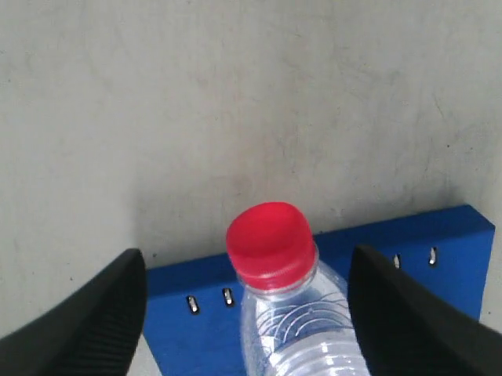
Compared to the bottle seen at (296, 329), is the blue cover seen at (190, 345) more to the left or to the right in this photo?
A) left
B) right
A
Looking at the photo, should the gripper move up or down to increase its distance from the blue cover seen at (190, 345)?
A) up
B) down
A
